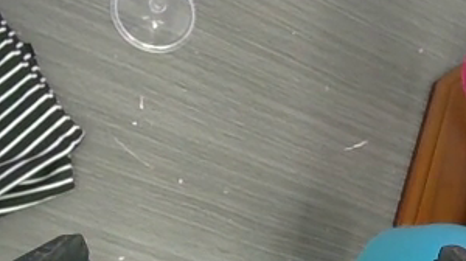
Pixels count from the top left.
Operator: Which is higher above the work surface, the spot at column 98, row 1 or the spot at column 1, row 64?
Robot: The spot at column 1, row 64
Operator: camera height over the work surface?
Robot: 17.8 in
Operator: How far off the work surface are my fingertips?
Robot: 12.2 in
